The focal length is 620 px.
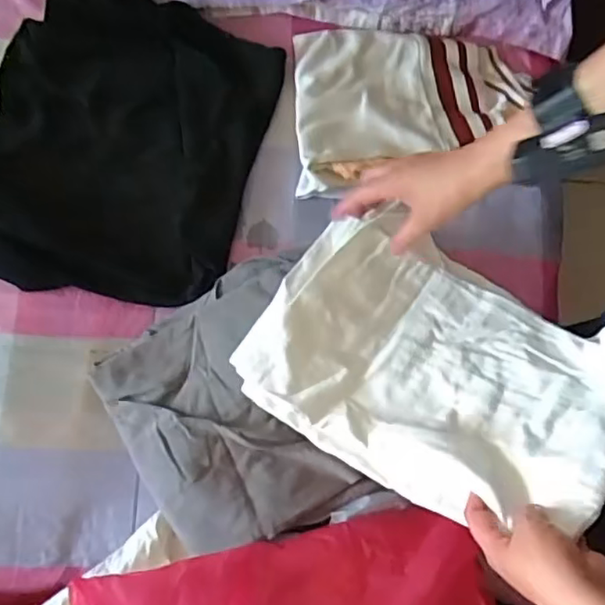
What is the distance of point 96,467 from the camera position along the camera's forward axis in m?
0.694

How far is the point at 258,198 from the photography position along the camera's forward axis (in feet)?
2.470

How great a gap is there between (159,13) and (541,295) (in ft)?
1.954

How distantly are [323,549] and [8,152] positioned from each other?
561 mm

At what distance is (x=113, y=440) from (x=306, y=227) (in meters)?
0.337

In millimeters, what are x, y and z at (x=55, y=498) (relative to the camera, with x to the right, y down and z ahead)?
(-271, 215, 672)

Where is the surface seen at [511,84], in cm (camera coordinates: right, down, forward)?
(27.1, -28.2, 81.1)

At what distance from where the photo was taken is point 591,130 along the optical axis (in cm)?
39.2

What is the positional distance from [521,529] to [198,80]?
0.592 m

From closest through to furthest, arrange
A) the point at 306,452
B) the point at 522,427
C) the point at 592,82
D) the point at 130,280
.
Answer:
the point at 592,82 → the point at 522,427 → the point at 306,452 → the point at 130,280

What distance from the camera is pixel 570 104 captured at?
42.6 centimetres

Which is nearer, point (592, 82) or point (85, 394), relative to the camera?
point (592, 82)

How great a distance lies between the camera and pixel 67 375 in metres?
0.695

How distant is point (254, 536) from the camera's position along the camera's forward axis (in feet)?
1.969

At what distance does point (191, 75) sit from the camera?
2.430ft

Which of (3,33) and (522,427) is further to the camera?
(3,33)

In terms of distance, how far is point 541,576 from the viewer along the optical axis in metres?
0.415

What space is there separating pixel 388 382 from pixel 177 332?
0.235m

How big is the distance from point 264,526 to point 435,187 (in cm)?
35.8

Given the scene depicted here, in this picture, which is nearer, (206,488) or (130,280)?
(206,488)

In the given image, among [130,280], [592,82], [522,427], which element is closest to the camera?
[592,82]

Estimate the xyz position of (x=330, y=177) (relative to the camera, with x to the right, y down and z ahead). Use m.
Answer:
(0.033, -0.147, 0.734)

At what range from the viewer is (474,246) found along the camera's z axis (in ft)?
2.574
